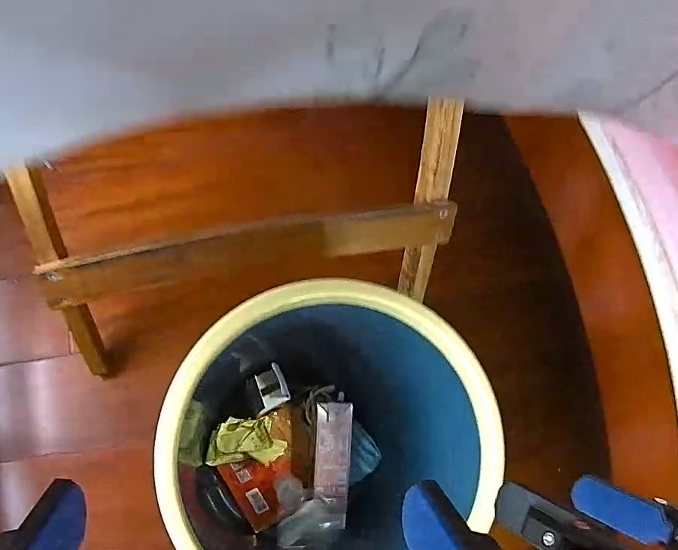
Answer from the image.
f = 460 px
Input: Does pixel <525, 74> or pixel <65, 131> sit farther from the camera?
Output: Pixel <525, 74>
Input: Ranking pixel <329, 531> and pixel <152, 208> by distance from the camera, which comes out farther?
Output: Pixel <152, 208>
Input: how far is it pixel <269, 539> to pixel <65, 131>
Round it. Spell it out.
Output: Forty-seven centimetres
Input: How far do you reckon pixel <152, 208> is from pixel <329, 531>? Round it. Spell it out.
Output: Forty-four centimetres
